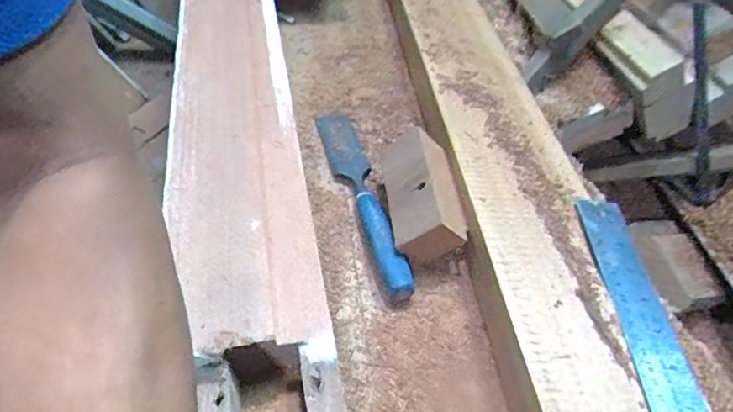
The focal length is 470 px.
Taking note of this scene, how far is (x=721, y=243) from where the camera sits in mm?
537

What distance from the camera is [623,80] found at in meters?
0.536

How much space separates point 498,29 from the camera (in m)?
0.601

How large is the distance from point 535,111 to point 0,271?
443 millimetres

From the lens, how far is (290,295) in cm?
32.4

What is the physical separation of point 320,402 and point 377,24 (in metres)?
0.525

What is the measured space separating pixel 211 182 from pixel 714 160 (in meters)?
0.557

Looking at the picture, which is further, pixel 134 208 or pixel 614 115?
pixel 614 115

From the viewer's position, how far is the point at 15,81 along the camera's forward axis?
17.5 cm

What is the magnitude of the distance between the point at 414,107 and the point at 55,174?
0.405m

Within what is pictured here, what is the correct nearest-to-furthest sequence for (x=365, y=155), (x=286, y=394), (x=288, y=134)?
(x=286, y=394)
(x=288, y=134)
(x=365, y=155)

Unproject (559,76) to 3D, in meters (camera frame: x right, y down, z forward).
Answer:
(0.230, -0.154, 0.566)

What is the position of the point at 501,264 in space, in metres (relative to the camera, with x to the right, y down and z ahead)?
(0.097, 0.042, 0.341)

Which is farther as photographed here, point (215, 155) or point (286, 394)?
point (215, 155)

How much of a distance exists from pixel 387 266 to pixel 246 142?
16.3 cm

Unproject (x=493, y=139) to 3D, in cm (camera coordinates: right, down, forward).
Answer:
(11.5, -5.9, 42.8)

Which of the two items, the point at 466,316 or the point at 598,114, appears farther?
the point at 598,114

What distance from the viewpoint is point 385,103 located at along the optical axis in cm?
54.4

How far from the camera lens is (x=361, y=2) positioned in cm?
71.5

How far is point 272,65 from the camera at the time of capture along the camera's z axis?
49.9 cm

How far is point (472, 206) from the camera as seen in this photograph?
37.9 centimetres

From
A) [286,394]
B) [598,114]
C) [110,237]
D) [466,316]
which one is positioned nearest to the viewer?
[110,237]

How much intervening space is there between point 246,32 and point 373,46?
0.167m
